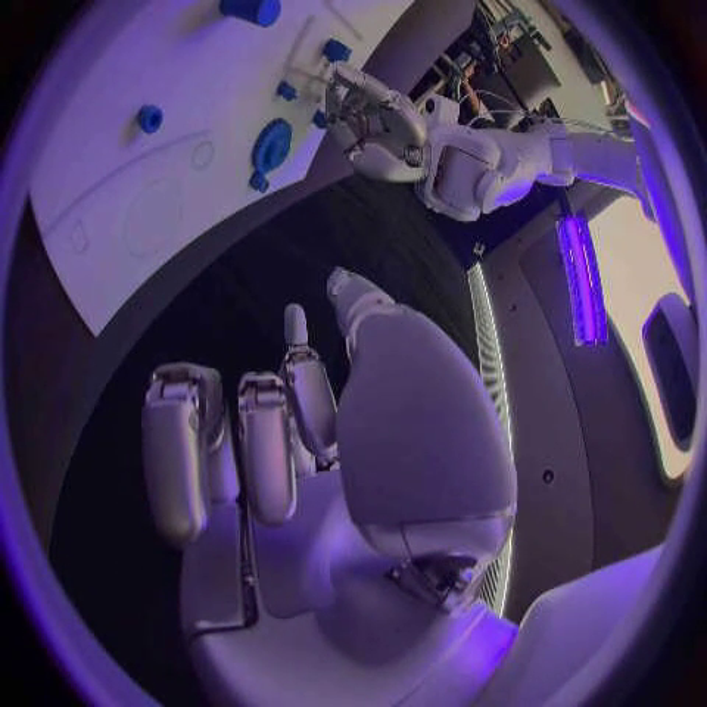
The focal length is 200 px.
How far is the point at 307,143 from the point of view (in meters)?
0.262

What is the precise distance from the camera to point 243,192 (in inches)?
8.58

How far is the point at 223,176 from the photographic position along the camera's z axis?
0.162 m

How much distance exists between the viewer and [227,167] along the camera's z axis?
15.8 centimetres

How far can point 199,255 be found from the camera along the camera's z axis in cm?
23.3

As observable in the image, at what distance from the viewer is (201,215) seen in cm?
17.1

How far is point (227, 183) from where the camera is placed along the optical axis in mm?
177

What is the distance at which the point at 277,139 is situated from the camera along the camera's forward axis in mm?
178
